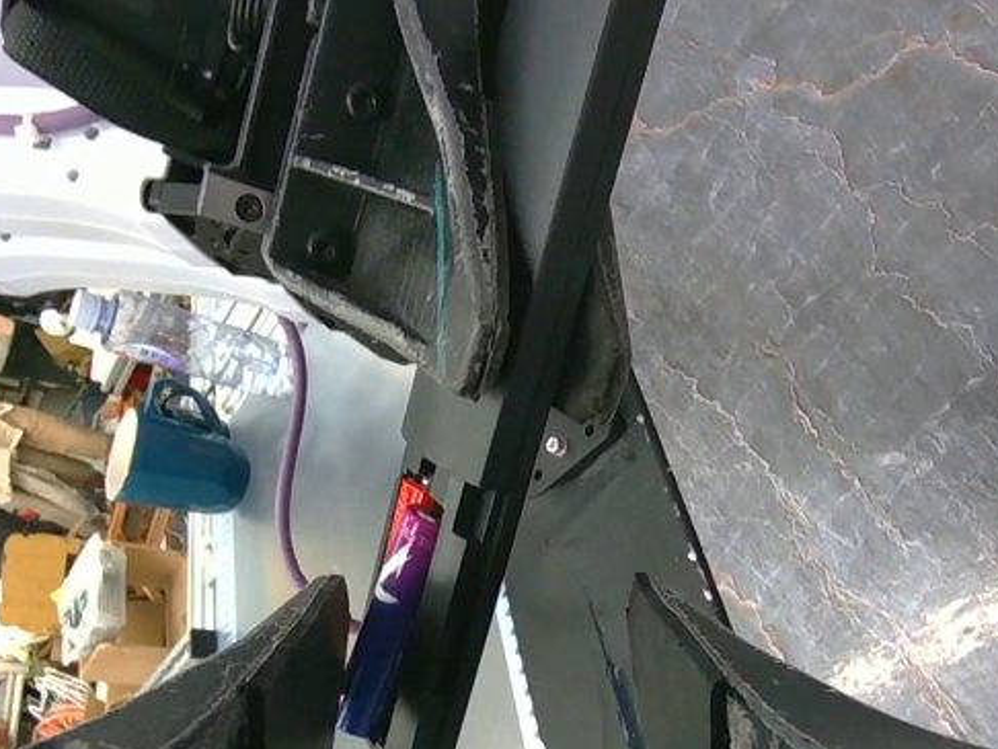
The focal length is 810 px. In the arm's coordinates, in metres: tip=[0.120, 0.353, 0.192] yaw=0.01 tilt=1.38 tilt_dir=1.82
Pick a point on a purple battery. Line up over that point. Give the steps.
Purple battery: at (399, 592)
Going straight down, the gripper lands at: (485, 590)
Error right in the image ≈ -0.001 m
Error up in the image ≈ -0.004 m
Image right, in the arm's axes = (cos(yaw), sin(yaw)) = (cos(0.01), sin(0.01)) = (1.000, 0.010)
Image up, in the arm's axes = (-sin(yaw), cos(yaw)) = (-0.010, 1.000)
Move = error right · image right + error up · image up = -0.001 · (1.000, 0.010) + (-0.004) · (-0.010, 1.000) = (-0.001, -0.004) m
New position = tip + move = (0.120, 0.353) + (-0.001, -0.004) = (0.119, 0.349) m
Distance to move = √((-0.001)² + (-0.004)²) = 0.004 m
Already lined up (within 0.02 m)? 0.004 < 0.02, so yes
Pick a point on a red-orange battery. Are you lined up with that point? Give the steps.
Red-orange battery: at (411, 499)
Going straight down, the gripper lands at: (485, 590)
Error right in the image ≈ 0.000 m
Error up in the image ≈ 0.013 m
Image right, in the arm's axes = (cos(yaw), sin(yaw)) = (cos(0.01), sin(0.01)) = (1.000, 0.010)
Image up, in the arm's axes = (-sin(yaw), cos(yaw)) = (-0.010, 1.000)
Move = error right · image right + error up · image up = 0.000 · (1.000, 0.010) + 0.013 · (-0.010, 1.000) = (0.000, 0.013) m
New position = tip + move = (0.120, 0.353) + (0.000, 0.013) = (0.120, 0.366) m
Distance to move = √(0.000² + 0.013²) = 0.013 m
Lined up (within 0.02 m)? 0.013 < 0.02, so yes
